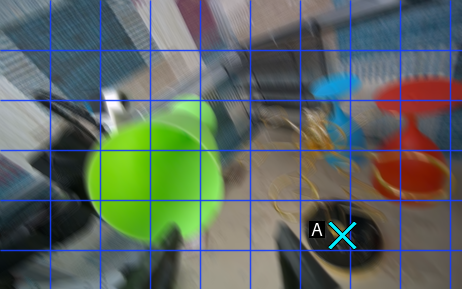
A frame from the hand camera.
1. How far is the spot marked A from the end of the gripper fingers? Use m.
About 0.410 m.
